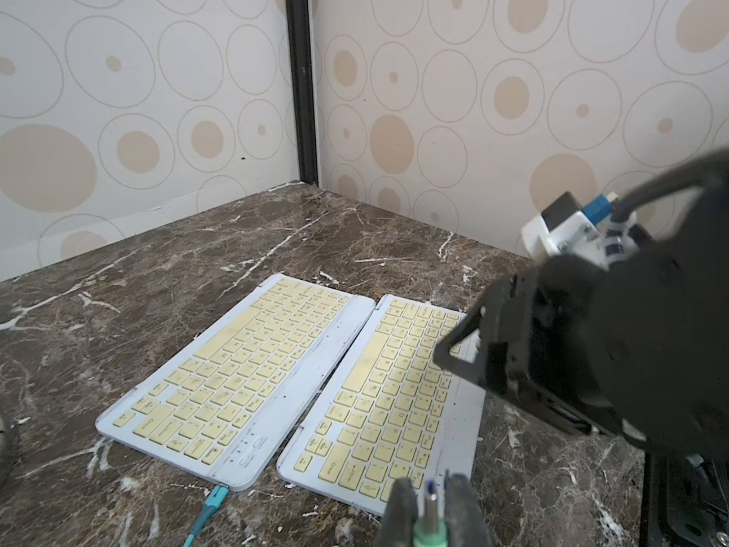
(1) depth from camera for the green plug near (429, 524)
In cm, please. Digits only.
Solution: 7.1
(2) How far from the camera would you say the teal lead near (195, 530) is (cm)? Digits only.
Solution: 27.4
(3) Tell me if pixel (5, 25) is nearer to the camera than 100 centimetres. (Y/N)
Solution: Y
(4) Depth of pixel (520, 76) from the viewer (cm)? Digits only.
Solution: 56.1
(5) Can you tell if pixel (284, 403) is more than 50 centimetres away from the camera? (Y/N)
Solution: N
